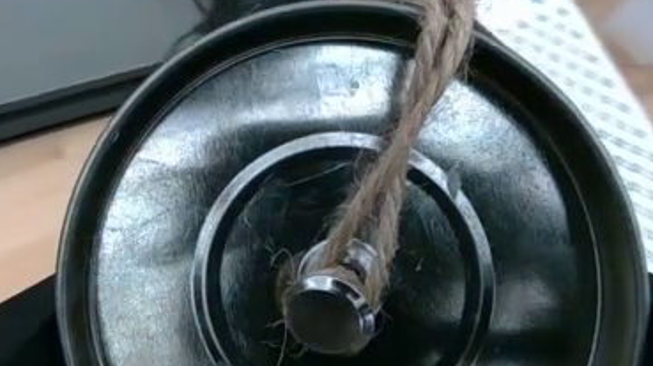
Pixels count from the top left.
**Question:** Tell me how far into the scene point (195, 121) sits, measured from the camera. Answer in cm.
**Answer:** The range from the camera to point (195, 121) is 8.0 cm.

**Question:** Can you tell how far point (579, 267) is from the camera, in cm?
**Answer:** From the lens, point (579, 267) is about 8.1 cm away.

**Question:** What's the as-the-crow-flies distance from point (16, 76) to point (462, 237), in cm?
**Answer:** Straight-line distance, point (16, 76) to point (462, 237): 133.8 cm.

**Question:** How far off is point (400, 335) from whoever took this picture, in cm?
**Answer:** Judging by eye, point (400, 335) is 8.0 cm from the camera.

